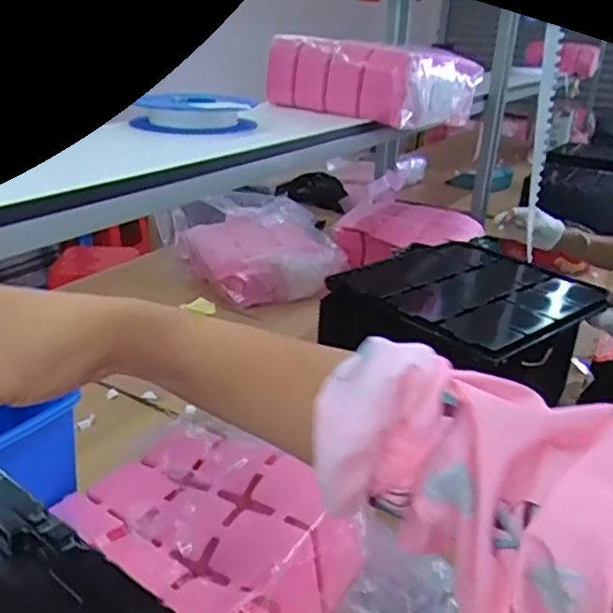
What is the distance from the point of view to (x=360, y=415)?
0.277 m

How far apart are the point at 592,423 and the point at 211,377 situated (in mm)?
176

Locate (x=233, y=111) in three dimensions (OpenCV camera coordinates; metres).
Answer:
(-0.118, -0.315, 0.999)

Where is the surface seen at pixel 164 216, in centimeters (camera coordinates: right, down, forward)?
(-36.3, -23.0, 158.6)

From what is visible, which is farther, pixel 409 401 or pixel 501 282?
pixel 501 282

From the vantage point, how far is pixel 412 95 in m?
1.112

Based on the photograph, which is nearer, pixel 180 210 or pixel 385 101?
pixel 385 101

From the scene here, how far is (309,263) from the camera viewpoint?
150.5cm

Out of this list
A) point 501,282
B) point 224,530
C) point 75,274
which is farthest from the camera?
point 75,274

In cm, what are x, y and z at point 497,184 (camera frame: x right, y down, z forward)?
(79.7, -50.6, 258.2)

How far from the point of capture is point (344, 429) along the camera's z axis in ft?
0.914

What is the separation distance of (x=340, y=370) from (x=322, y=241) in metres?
1.341

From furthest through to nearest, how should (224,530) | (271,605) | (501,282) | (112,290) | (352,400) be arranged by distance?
1. (112,290)
2. (501,282)
3. (224,530)
4. (271,605)
5. (352,400)

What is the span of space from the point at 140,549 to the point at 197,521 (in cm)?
6.4

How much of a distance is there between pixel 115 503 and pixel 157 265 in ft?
2.973

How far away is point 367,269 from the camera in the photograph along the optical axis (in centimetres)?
108.8

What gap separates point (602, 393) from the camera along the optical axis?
4.205ft

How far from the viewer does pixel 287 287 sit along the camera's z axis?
1.481 m

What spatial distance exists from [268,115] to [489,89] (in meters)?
0.710

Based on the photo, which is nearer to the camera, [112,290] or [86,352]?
[86,352]

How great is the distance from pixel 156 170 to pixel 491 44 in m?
0.965

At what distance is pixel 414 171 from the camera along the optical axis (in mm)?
2663

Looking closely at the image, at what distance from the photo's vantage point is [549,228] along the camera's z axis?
1242 millimetres
